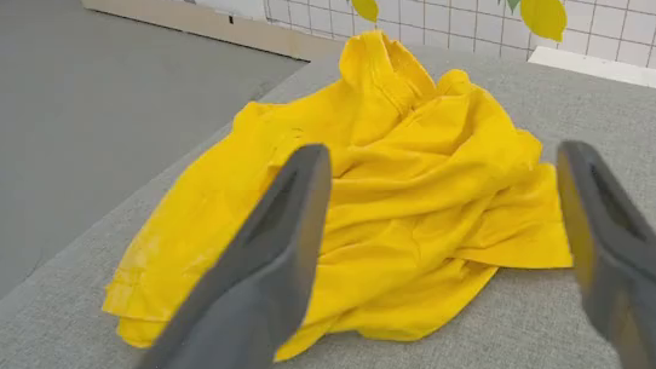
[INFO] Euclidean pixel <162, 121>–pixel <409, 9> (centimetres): 50
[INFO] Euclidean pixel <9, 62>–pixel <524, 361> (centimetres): 141
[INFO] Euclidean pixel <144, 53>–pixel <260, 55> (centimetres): 26
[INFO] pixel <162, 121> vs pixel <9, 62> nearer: pixel <162, 121>
